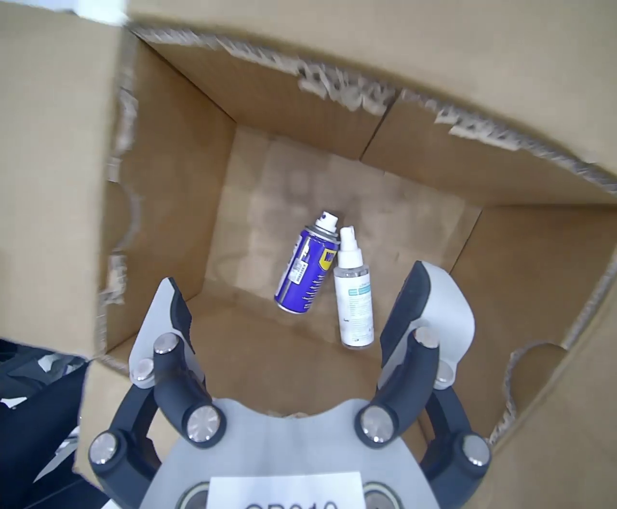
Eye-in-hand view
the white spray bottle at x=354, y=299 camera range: 25.4 centimetres.
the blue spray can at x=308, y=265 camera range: 24.9 centimetres.
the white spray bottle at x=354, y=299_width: 3.8 centimetres.
